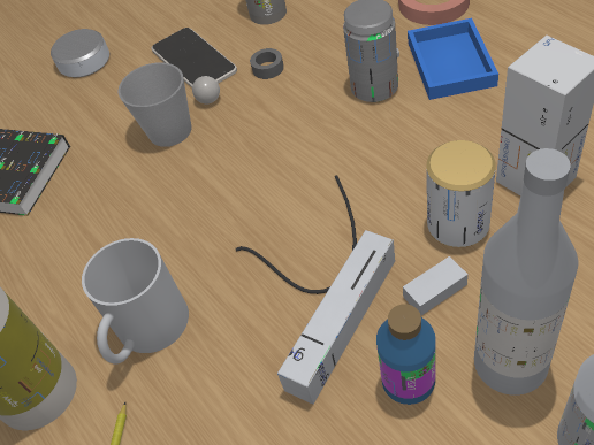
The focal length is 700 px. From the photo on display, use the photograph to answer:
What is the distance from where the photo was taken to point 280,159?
0.942 metres

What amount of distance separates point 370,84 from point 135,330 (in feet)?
1.495

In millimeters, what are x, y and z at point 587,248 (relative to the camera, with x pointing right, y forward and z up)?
(332, 779, -30)

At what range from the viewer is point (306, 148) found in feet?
3.106

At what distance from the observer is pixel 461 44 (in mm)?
1027

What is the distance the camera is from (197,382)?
2.477ft

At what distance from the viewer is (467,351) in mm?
726

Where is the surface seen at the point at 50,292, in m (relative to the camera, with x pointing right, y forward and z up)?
(-0.300, 0.863, -0.086)

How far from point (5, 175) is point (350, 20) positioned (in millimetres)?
510

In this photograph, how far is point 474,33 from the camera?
1.007m

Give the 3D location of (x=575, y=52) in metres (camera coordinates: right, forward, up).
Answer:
(0.291, 0.717, 0.179)

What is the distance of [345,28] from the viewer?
2.993 ft

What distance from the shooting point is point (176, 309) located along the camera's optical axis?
0.772 m

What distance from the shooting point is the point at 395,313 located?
62.5 centimetres
